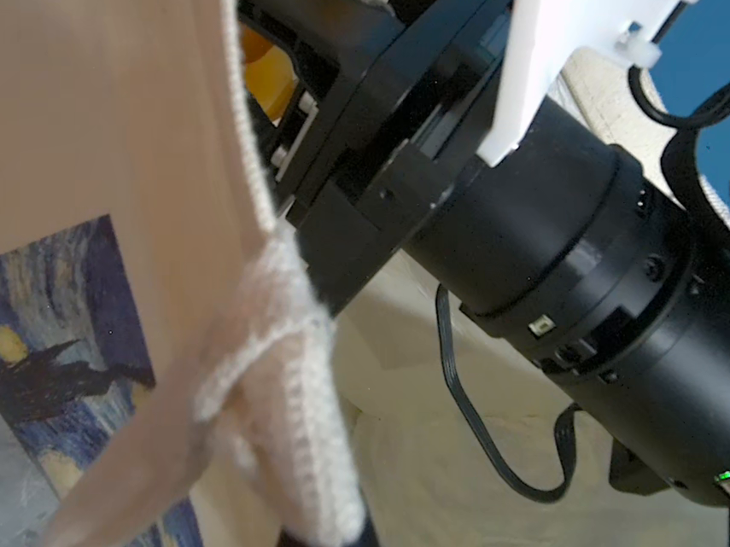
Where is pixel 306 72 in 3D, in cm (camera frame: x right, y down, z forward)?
(-1.6, -5.0, 14.6)

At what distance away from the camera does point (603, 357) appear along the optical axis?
0.154 meters

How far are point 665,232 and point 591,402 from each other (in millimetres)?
48

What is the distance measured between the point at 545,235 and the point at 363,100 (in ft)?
0.181

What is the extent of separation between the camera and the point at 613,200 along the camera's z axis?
145 mm

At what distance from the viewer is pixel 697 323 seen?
14.8 centimetres

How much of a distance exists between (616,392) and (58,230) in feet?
0.499

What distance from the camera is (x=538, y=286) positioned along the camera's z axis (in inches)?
5.83

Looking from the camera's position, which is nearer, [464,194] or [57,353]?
[464,194]

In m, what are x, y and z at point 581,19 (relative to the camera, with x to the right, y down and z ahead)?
(0.044, -0.049, 0.115)

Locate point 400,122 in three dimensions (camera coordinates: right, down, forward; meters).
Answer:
(0.008, -0.034, 0.135)

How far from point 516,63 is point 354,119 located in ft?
0.126

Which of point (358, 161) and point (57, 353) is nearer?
point (358, 161)

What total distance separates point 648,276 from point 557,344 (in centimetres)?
2.7

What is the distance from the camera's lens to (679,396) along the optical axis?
0.500ft

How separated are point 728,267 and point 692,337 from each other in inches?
0.77

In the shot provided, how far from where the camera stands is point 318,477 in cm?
7.9

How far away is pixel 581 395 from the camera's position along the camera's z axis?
16.5cm

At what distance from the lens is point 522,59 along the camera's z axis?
10.8 centimetres

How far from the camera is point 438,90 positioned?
135mm
